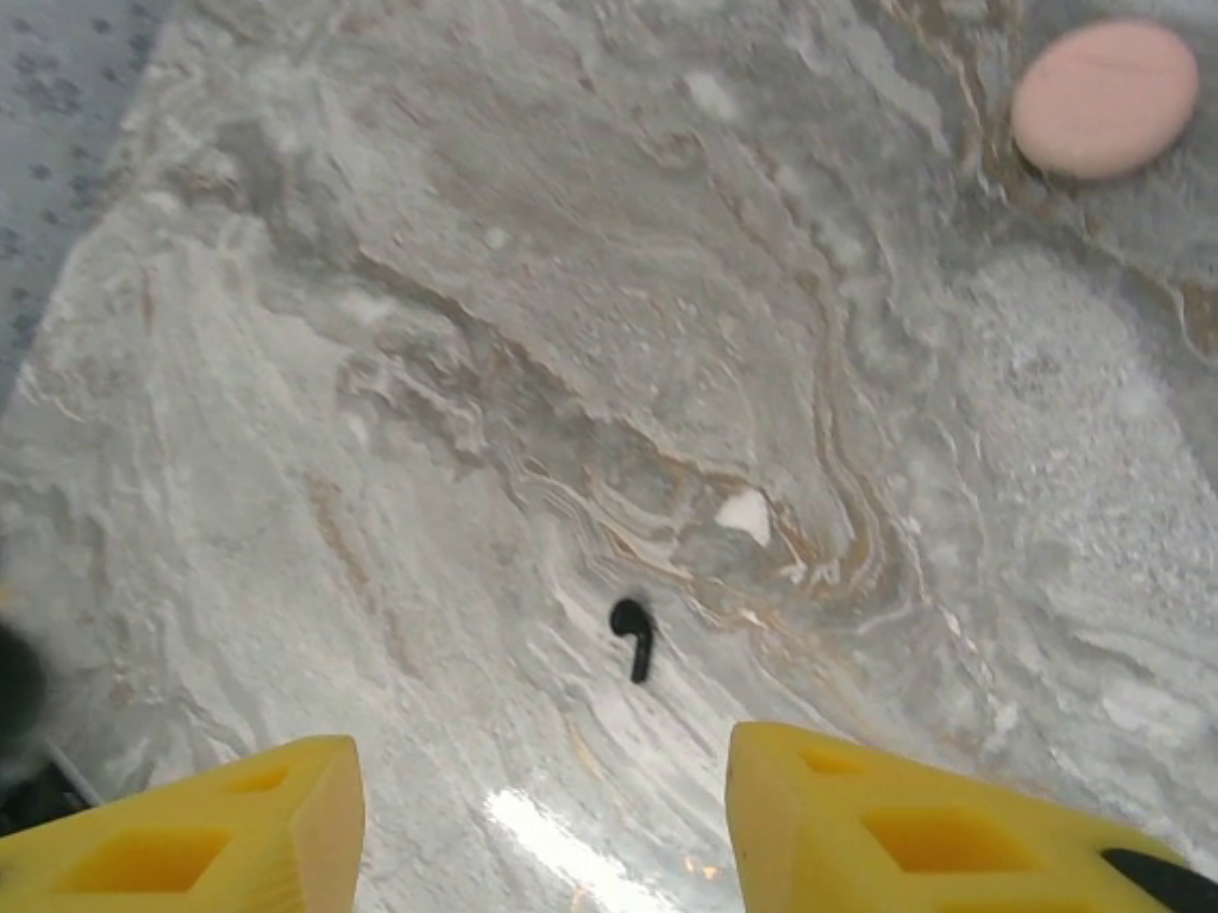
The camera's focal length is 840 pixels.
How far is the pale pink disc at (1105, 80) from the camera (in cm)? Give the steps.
Physical size ≈ 4.9 cm
Edges: (1105, 22), (1105, 177)
Size in pixels = 177 − 22 = 155 px
Depth = focal length × physical size / size in pixels = 840 × 4.9 / 155 = 26.6 cm
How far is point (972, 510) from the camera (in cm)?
27.5
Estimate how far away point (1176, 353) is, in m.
0.255
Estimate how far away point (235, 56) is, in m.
0.536
